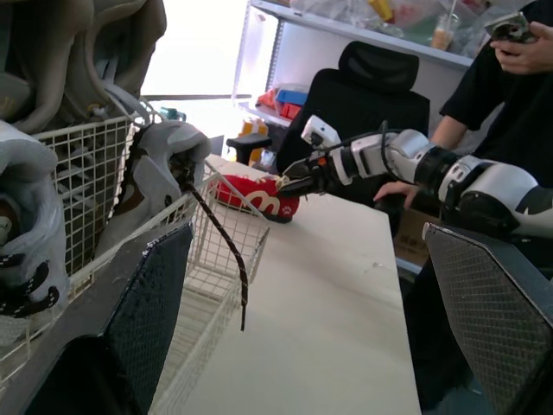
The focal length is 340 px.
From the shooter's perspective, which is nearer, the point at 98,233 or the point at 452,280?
the point at 452,280

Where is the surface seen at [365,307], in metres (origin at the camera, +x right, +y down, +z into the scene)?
(0.116, 0.134, 0.452)

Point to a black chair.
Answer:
[379,86]

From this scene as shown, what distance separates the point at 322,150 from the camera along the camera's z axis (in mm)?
523

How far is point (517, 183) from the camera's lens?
354 mm

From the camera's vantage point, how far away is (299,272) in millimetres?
478

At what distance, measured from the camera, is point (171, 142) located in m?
0.27

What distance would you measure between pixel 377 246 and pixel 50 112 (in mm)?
551

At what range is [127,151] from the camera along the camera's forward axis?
299 millimetres

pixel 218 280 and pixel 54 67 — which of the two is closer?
pixel 54 67

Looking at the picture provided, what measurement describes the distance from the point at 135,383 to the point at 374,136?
1.539ft

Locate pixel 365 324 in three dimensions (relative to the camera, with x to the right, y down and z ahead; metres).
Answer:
(0.107, 0.147, 0.422)

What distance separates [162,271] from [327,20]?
5.489 feet

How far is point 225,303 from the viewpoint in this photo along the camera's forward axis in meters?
0.25

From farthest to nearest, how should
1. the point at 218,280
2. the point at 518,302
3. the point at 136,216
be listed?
the point at 218,280 → the point at 136,216 → the point at 518,302

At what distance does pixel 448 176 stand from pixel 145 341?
40.9 cm

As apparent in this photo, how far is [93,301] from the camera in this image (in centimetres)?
6.0

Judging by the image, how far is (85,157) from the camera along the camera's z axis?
0.26 m
